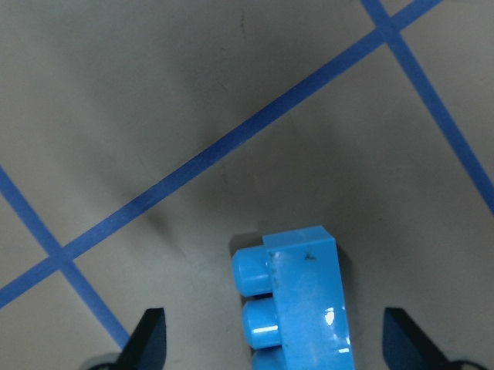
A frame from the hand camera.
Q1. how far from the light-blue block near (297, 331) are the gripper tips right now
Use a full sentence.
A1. From the fingertips, the distance to the light-blue block comes to 2.9 cm.

